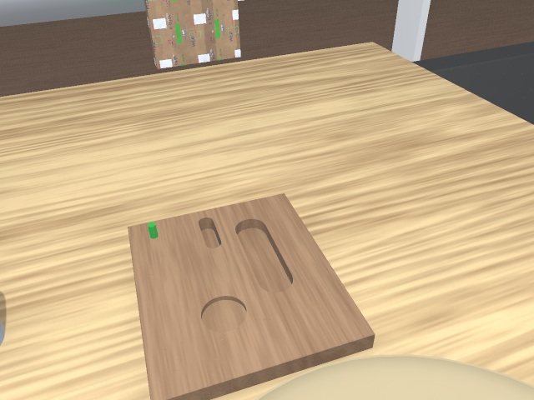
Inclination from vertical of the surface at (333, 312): 90 deg
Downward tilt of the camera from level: 36 deg
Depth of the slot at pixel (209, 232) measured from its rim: 1 centimeter
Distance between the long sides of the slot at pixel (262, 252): 2 centimeters
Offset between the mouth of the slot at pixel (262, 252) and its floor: 1 centimeter
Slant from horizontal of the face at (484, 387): 32 deg
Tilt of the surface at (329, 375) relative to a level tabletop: 42 deg
